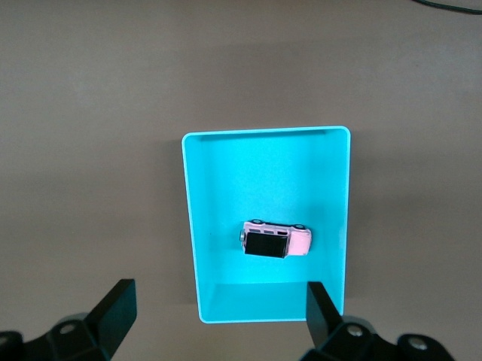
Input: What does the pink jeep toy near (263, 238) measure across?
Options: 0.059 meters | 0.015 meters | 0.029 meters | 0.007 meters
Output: 0.059 meters
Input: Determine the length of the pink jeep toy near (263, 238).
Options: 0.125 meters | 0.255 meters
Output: 0.125 meters
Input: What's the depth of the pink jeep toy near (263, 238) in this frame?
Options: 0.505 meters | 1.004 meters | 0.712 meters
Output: 0.505 meters
